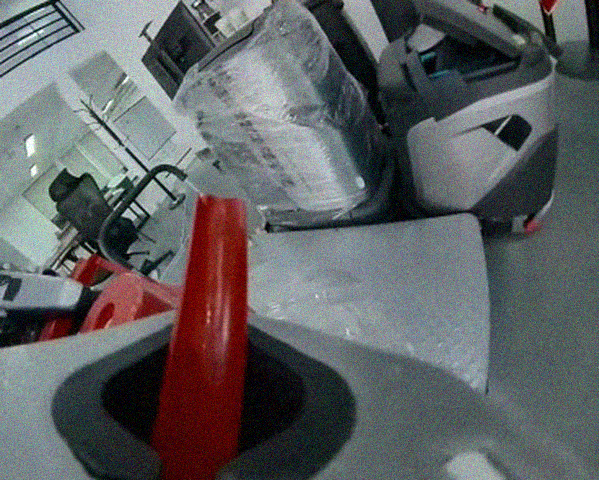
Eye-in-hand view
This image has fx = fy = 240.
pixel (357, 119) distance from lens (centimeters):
95
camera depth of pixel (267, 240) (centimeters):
134
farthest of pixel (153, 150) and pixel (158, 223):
pixel (153, 150)
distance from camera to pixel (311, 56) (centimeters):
74
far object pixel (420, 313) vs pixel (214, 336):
pixel (420, 313)
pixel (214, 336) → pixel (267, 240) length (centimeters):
127
